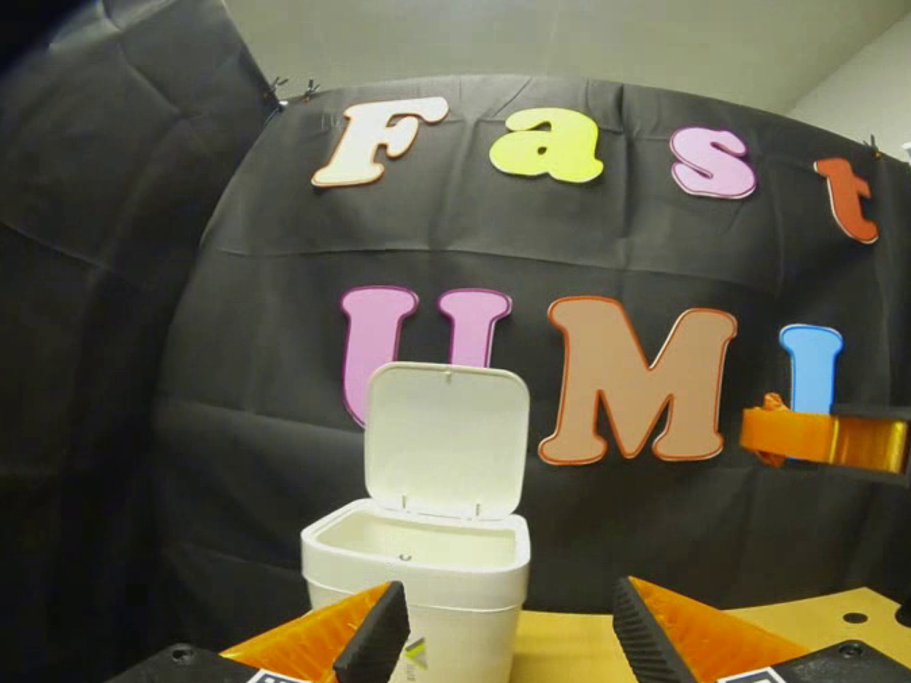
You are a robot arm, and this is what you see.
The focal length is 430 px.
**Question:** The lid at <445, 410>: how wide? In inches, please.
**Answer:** 7.4 inches.

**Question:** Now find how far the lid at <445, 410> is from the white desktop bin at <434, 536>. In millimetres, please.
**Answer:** 178 millimetres.

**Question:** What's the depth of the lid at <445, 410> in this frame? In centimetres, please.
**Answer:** 47.3 centimetres.

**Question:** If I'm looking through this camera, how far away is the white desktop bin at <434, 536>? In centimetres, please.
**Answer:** 48.2 centimetres.

